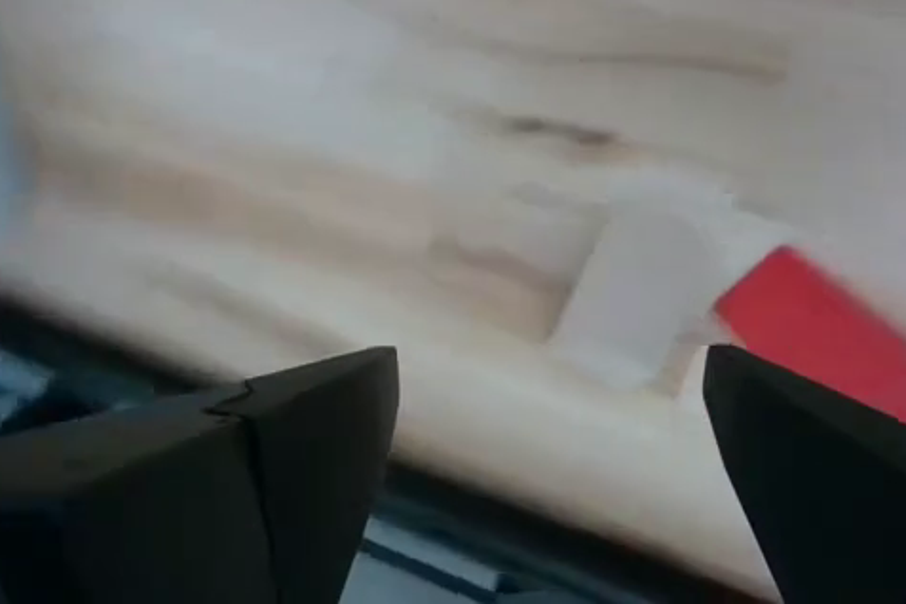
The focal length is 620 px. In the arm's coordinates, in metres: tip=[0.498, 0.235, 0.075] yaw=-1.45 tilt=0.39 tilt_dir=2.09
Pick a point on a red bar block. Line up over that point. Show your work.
Red bar block: pixel (794, 316)
Going straight down, the gripper lands at: (623, 224)
Offset right in the image ≈ 0.048 m
Offset up in the image ≈ -0.020 m
Image right, in the arm's axes = (cos(yaw), sin(yaw)) = (cos(-1.45), sin(-1.45)) = (0.121, -0.993)
Image up, in the arm's axes = (-sin(yaw), cos(yaw)) = (0.993, 0.121)
Move = offset right × image right + offset up × image up = 0.048 × (0.121, -0.993) + (-0.020) × (0.993, 0.121) = (-0.014, -0.050) m
Goal = tip + move = (0.498, 0.235) + (-0.014, -0.050) = (0.484, 0.185) m
Length of the move = √((-0.014)² + (-0.050)²) = 0.052 m
Lined up before moving (within 0.02 m)? 0.052 ≥ 0.02, so no
